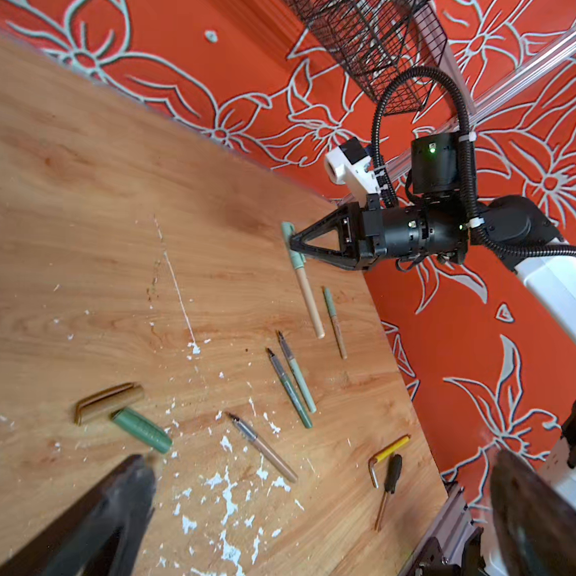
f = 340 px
Operator: Left or right: which way must the jaws travel to line up with the tan pen at (241, 423)?
Robot: left
Operator: How far must the jaws travel forward to reach the level of the tan pen at (241, 423), in meters? Just the number.
Robot: 0.229
